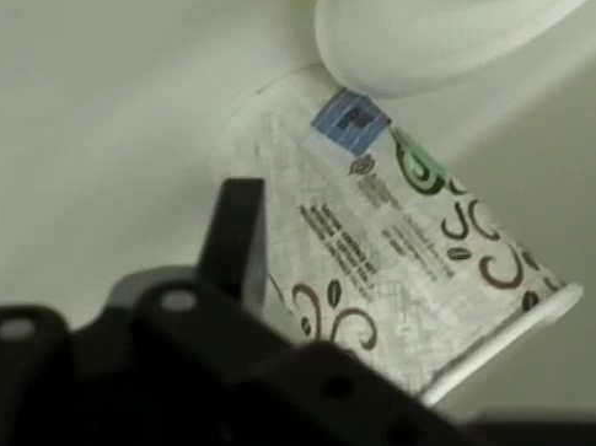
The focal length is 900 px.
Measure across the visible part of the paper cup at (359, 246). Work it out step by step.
True size ≈ 11.2 cm
Endpoints: (228, 129), (486, 361)
Apparent size = √((486 - 228)² + (361 - 129)²) = 347 px
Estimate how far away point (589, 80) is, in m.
0.51
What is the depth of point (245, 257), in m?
0.13
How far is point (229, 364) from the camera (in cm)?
9.9
